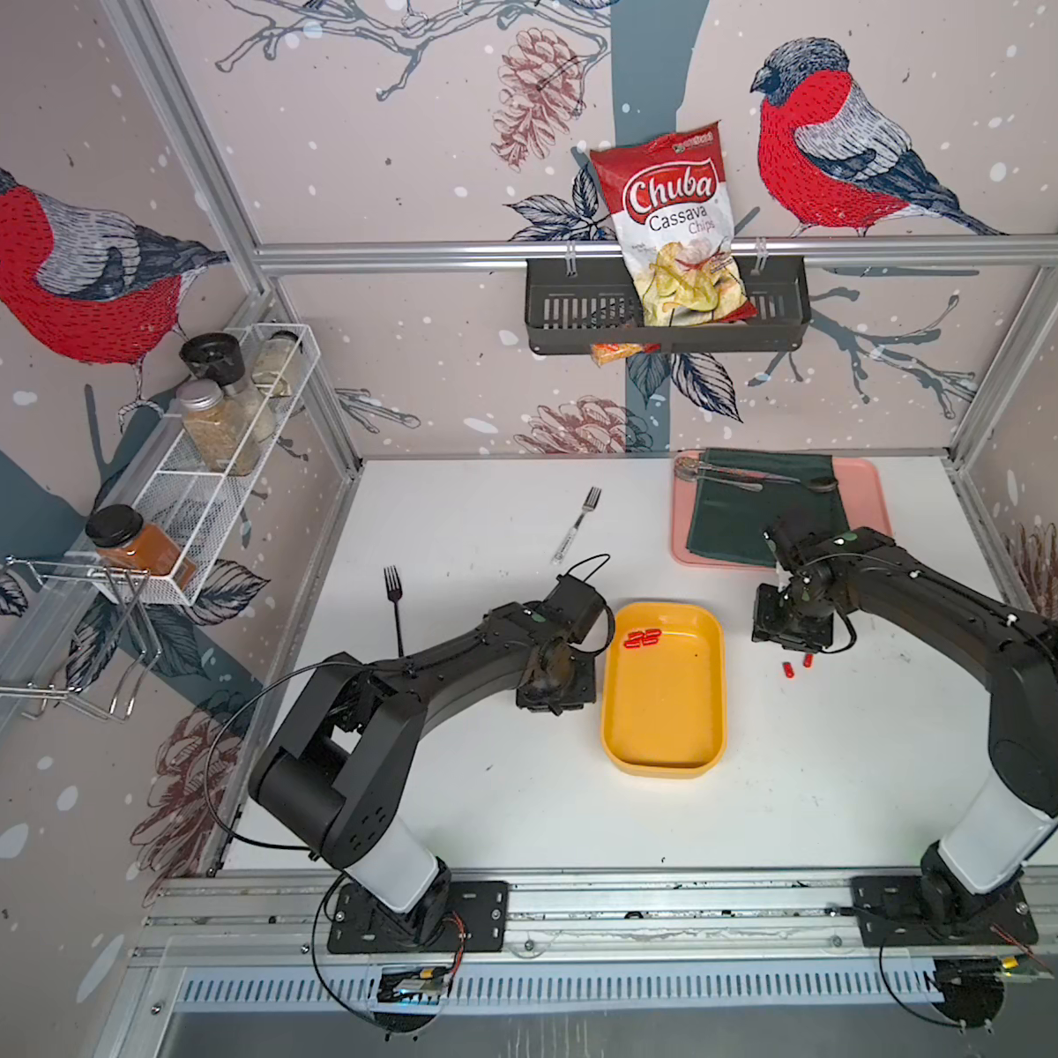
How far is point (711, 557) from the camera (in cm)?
106.6
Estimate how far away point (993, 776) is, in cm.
52.1
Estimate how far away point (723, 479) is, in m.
1.189
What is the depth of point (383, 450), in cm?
126.5
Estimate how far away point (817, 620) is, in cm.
76.7
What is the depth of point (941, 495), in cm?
118.2
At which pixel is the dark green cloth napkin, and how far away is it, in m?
(746, 526), 1.119 m
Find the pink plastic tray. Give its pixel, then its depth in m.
(862, 484), 1.179 m
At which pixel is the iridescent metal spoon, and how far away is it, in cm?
(692, 470), 120.5 cm
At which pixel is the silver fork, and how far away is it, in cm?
(592, 502), 115.8 cm
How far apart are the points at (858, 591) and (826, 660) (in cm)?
35.3
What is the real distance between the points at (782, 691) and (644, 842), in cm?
28.3
